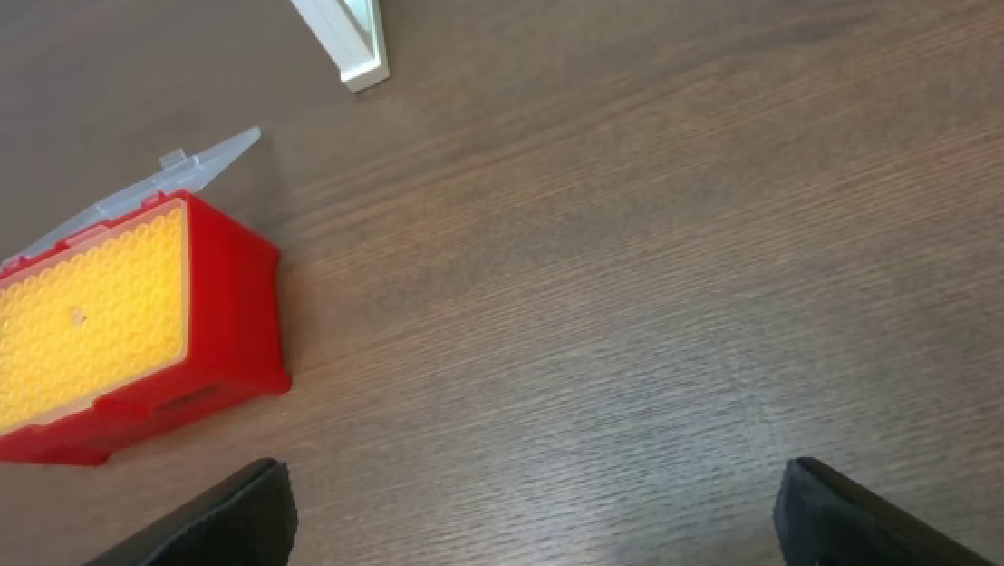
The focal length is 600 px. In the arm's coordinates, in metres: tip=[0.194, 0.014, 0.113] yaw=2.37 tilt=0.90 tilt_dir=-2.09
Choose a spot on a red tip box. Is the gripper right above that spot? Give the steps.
Red tip box: at (111, 334)
Where the gripper would land: (644, 494)
Gap right in the image ≈ -0.211 m
Gap up in the image ≈ 0.057 m
Image right, in the arm's axes = (cos(yaw), sin(yaw)) = (cos(2.37), sin(2.37)) = (-0.717, 0.697)
Image up, in the arm's axes = (-sin(yaw), cos(yaw)) = (-0.697, -0.717)
Move = gap right × image right + gap up × image up = -0.211 × (-0.717, 0.697) + 0.057 × (-0.697, -0.717) = (0.112, -0.188) m
Target = tip + move = (0.194, 0.014) + (0.112, -0.188) = (0.306, -0.174) m
Length of the move = √(0.112² + (-0.188)²) = 0.219 m
Lined up (within 0.02 m)? 0.219 ≥ 0.02, so no
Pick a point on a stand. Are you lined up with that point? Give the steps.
Stand: at (339, 19)
Where the gripper would land: (644, 494)
Gap right in the image ≈ -0.142 m
Gap up in the image ≈ 0.230 m
Image right, in the arm's axes = (cos(yaw), sin(yaw)) = (cos(2.37), sin(2.37)) = (-0.717, 0.697)
Image up, in the arm's axes = (-sin(yaw), cos(yaw)) = (-0.697, -0.717)
Move = gap right × image right + gap up × image up = -0.142 × (-0.717, 0.697) + 0.230 × (-0.697, -0.717) = (-0.058, -0.264) m
Target = tip + move = (0.194, 0.014) + (-0.058, -0.264) = (0.136, -0.250) m
Length of the move = √((-0.058)² + (-0.264)²) = 0.270 m
Lined up (within 0.02 m)? 0.270 ≥ 0.02, so no
